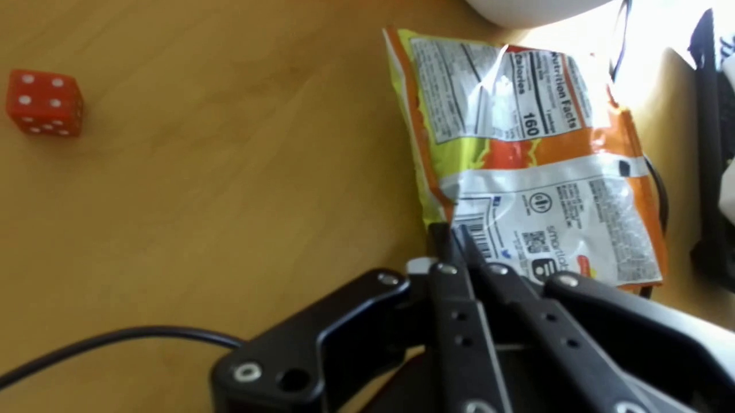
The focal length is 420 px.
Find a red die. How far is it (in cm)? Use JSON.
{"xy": [44, 102], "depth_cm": 12.6}
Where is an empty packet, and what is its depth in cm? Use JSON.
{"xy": [534, 154], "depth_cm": 17.3}
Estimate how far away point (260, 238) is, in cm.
15.5
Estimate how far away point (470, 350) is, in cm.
8.5
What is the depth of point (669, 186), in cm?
26.5
